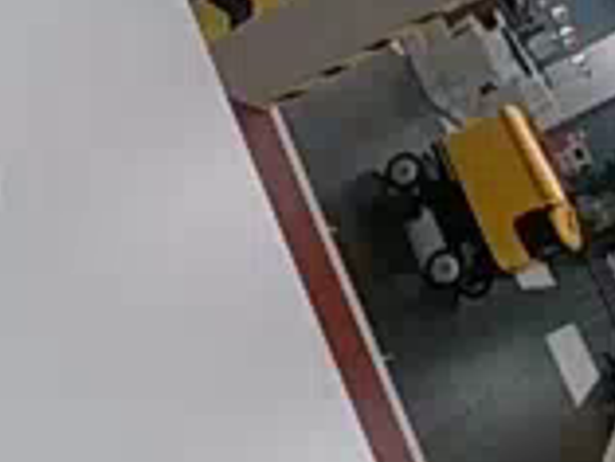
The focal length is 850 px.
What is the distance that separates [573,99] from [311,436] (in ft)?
42.177

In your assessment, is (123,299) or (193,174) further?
(193,174)

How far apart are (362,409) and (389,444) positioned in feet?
0.580

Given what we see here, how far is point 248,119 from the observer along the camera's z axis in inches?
118.24

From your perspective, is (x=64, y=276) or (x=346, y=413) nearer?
(x=64, y=276)

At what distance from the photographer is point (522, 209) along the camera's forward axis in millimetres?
4013

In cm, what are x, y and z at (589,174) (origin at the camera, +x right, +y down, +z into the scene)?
(416.8, -85.7, 1273.3)

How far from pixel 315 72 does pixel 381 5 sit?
39.9 centimetres

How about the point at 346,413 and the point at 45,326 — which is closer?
the point at 45,326

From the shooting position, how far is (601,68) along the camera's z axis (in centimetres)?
1235.5

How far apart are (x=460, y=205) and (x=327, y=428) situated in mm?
3917

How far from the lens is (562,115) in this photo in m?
12.540

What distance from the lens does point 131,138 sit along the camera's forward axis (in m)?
0.441

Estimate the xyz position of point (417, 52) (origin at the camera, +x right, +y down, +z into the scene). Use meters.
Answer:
(0.876, -1.438, 6.802)

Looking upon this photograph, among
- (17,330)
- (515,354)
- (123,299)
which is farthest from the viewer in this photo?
(515,354)

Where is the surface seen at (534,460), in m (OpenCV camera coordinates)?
(1.164, 1.174, 4.500)

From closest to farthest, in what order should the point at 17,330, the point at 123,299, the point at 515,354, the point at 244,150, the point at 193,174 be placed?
the point at 17,330 → the point at 123,299 → the point at 193,174 → the point at 244,150 → the point at 515,354

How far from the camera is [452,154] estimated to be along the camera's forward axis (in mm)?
4196

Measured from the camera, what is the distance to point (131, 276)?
387 mm

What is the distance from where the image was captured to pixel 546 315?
22.574ft

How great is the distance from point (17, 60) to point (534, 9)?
12068mm

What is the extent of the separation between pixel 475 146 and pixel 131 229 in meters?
3.867

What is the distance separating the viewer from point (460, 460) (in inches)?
135.59
